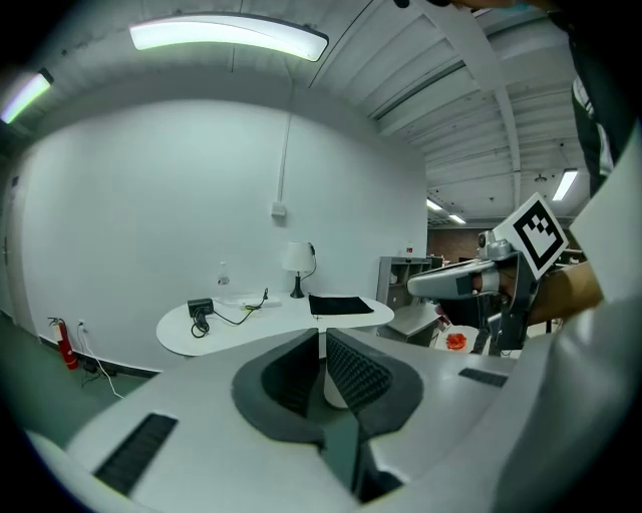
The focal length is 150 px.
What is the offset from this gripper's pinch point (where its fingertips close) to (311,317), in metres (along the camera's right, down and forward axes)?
(-0.056, 0.241, 0.597)

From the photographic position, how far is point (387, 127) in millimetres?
1208

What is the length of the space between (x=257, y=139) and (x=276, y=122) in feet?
0.718

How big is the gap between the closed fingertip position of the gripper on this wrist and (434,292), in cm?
12.7

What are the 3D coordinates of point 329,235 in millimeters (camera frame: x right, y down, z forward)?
(63, -162, 1157)

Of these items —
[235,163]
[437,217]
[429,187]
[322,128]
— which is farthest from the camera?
[437,217]

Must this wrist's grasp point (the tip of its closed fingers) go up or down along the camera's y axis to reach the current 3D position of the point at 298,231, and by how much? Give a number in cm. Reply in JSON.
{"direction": "up", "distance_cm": 23.0}

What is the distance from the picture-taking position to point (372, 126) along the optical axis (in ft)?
4.183

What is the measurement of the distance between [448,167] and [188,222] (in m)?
3.407

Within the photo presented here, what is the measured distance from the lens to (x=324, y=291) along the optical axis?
3.870 feet

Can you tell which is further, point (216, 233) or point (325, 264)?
point (325, 264)

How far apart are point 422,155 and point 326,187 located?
183.4cm

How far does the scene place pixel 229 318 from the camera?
0.598 meters

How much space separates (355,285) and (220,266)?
3.459 ft

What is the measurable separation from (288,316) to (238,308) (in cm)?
27.5

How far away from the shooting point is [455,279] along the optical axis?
130mm

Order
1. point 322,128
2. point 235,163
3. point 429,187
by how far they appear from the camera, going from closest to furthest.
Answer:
point 235,163 → point 322,128 → point 429,187

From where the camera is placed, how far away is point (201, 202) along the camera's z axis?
29.58 inches

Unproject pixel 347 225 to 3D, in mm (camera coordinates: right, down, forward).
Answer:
(216, -257, 1223)

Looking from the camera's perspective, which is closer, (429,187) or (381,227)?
(381,227)

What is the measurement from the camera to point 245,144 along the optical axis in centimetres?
81.8

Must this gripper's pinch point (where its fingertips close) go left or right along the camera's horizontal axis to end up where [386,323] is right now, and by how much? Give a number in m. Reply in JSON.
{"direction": "right", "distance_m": 0.309}

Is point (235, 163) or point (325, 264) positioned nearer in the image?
point (235, 163)

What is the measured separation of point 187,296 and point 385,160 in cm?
208.4

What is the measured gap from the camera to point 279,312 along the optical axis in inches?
28.73

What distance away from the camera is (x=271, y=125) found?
870 mm

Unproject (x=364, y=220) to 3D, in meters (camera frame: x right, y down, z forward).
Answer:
(0.385, -0.322, 1.300)
